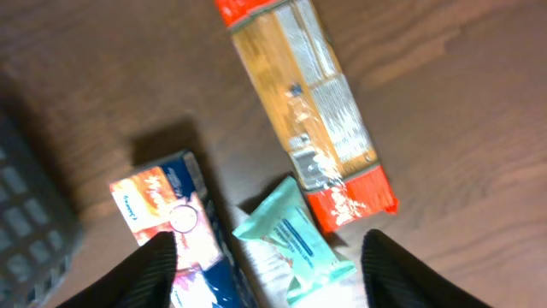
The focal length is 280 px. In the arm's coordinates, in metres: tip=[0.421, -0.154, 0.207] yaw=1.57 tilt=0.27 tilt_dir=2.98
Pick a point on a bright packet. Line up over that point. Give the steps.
Bright packet: pixel (278, 225)
Where the gripper would land: (263, 151)
Offset right in the image ≈ 0.014 m
Offset up in the image ≈ -0.072 m
Image right, in the arm's axes = (cos(yaw), sin(yaw)) = (cos(1.57), sin(1.57)) = (0.001, 1.000)
Image up, in the arm's axes = (-sin(yaw), cos(yaw)) = (-1.000, 0.001)
Move = offset right · image right + offset up · image up = 0.014 · (0.001, 1.000) + (-0.072) · (-1.000, 0.001) = (0.072, 0.014) m
New position = tip + move = (0.421, -0.154) + (0.072, 0.014) = (0.493, -0.140) m
Distance to move = √(0.072² + 0.014²) = 0.073 m
Already lined up (within 0.02 m)? 0.073 ≥ 0.02, so no
